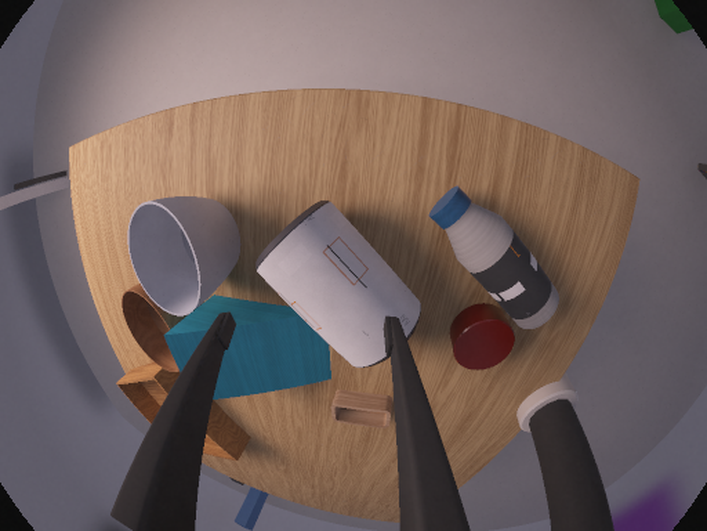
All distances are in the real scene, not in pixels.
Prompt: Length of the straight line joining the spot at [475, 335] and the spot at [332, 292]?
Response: 13 centimetres

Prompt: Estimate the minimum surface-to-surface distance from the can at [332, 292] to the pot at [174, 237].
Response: 4 centimetres

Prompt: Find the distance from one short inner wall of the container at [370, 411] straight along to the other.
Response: 6 centimetres

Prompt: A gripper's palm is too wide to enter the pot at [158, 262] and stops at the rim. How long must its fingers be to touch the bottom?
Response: 7 centimetres

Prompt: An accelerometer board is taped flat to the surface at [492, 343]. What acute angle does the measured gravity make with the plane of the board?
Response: 90°

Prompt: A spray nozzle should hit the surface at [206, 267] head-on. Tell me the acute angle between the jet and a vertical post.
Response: 89°

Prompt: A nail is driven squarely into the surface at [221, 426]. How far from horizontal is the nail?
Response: 0°

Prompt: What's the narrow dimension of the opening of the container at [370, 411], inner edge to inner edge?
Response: 3 centimetres

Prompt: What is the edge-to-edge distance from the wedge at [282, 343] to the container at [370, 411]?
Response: 2 centimetres

